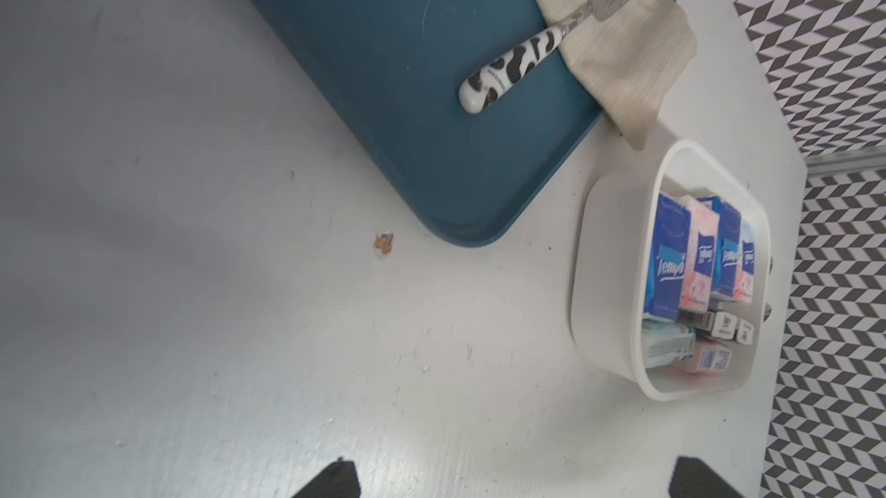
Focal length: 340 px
Q1. To reach the white storage box near <681, 171> from the image centre, should the gripper move towards or away from the image's right edge?
A1. Towards.

Q2. To tow the beige cloth near <627, 55> closer to the centre of the photo, which side of it should the rope be tied to, right or left?
A2. Left.

